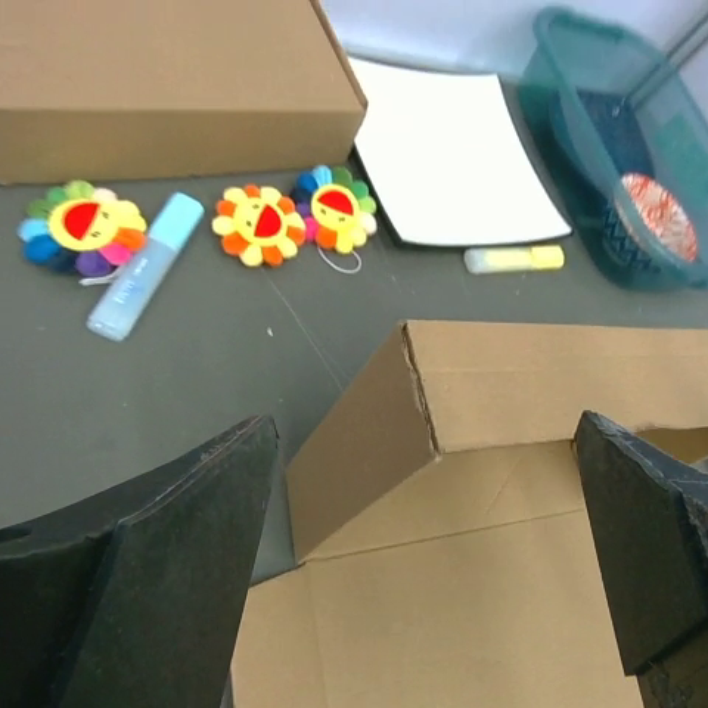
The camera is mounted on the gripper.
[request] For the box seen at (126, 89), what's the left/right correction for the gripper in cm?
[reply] The TCP must translate sideways to align with the box seen at (126, 89), by 19.2 centimetres to the left.
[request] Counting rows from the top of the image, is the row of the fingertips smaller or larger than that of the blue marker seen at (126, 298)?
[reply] The row number is larger for the fingertips.
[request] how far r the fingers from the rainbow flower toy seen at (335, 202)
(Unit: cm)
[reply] Measured from the fingertips, the rainbow flower toy seen at (335, 202) is 34.9 centimetres away.
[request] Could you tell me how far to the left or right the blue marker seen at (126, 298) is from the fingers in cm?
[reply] Measured left/right from the fingertips, the blue marker seen at (126, 298) sits 18.6 centimetres to the left.
